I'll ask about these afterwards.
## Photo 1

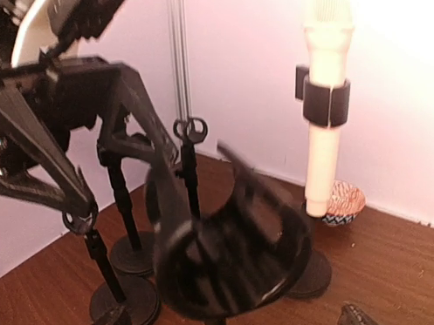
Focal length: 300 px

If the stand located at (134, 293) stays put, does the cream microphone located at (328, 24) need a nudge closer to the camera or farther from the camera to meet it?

farther

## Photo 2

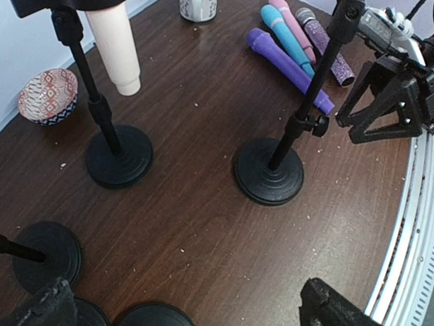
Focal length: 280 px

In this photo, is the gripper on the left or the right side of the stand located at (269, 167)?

left

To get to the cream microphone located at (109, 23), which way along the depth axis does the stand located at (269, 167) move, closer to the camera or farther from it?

closer

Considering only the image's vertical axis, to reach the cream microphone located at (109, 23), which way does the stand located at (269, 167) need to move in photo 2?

up

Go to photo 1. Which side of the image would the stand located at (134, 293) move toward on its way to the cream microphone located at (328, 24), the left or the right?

right

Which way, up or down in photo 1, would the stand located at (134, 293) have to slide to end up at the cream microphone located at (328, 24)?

up

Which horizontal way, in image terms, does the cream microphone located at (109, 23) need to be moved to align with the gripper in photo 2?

right

